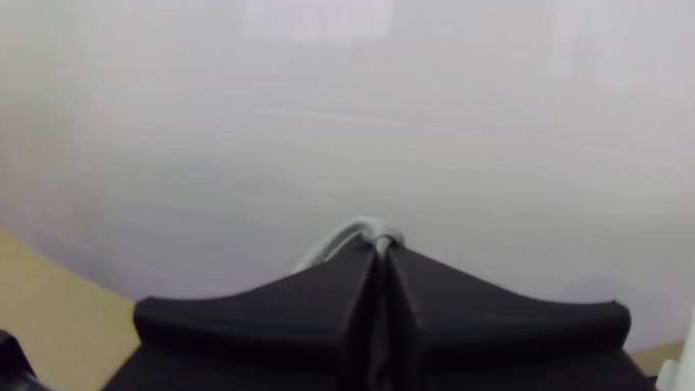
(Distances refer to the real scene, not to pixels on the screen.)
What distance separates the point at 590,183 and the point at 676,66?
19.5 centimetres

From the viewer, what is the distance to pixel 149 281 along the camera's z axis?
1.616ft

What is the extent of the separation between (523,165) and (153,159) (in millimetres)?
450

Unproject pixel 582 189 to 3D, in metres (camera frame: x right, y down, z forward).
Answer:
(0.269, -0.001, 0.337)

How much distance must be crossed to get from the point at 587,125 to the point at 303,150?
0.314m

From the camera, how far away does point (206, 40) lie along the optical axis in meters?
0.342

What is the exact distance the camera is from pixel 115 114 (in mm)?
395

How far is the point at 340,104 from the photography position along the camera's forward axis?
347mm

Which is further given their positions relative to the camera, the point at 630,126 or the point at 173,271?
the point at 173,271

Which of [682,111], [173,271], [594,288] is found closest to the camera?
[682,111]

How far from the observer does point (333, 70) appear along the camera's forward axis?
335 millimetres

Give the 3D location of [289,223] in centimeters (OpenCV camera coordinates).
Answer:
(-6.8, 3.3, 40.6)

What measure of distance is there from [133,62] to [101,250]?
335 millimetres

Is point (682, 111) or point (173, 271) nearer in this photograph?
point (682, 111)

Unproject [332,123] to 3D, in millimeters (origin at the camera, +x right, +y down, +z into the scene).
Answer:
(-16, -74, 355)

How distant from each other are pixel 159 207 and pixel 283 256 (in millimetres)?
189

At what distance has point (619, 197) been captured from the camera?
1.089ft

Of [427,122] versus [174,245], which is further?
[174,245]

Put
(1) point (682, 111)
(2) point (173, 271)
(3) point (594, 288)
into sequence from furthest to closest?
(2) point (173, 271) → (3) point (594, 288) → (1) point (682, 111)

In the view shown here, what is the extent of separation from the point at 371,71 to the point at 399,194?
133 millimetres

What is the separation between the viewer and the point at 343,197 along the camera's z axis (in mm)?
384

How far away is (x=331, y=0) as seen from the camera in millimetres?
308

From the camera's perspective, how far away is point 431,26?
30.4 cm
